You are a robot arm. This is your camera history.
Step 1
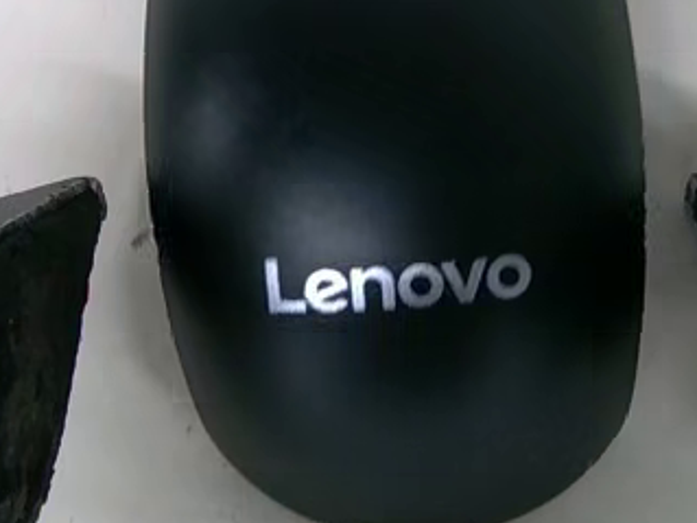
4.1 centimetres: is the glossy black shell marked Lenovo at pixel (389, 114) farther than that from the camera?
Yes
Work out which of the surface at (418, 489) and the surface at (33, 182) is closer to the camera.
I'd say the surface at (418, 489).
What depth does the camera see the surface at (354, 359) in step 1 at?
I'd say 9 centimetres.
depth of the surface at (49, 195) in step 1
About 9 centimetres from the camera.
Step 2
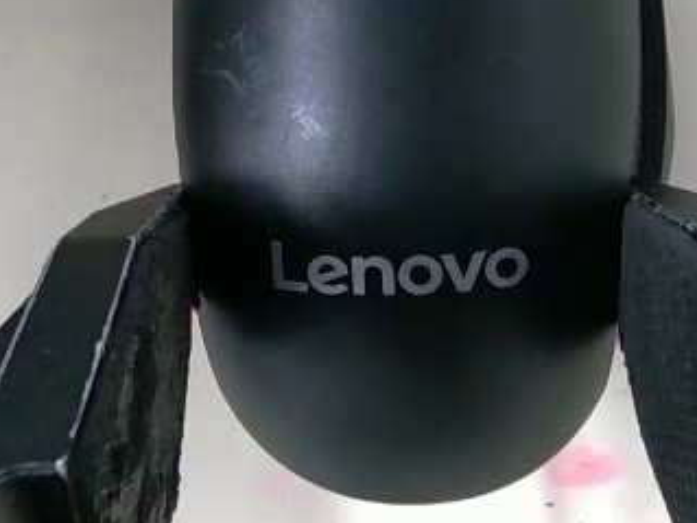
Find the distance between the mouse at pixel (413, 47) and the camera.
8 centimetres or so.
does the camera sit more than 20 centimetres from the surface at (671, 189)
No
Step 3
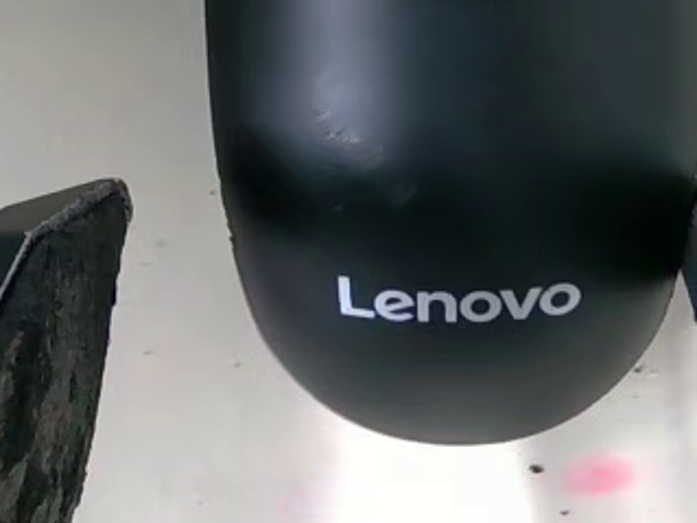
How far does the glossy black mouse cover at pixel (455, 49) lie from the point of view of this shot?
Close to 9 centimetres.
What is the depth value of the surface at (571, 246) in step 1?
The depth is 8 centimetres.
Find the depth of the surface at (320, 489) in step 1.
9 centimetres from the camera.
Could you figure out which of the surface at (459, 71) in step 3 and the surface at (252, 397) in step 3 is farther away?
The surface at (252, 397) in step 3 sits farther back.
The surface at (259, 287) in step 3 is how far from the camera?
Depth: 11 centimetres.
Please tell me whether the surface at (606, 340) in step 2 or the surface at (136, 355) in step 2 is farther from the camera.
It's the surface at (606, 340) in step 2.
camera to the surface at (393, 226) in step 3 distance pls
The camera is 9 centimetres from the surface at (393, 226) in step 3.
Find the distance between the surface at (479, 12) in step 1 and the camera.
I'd estimate 9 centimetres.
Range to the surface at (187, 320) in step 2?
Depth: 9 centimetres.
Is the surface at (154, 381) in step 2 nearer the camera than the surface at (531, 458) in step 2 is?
Yes
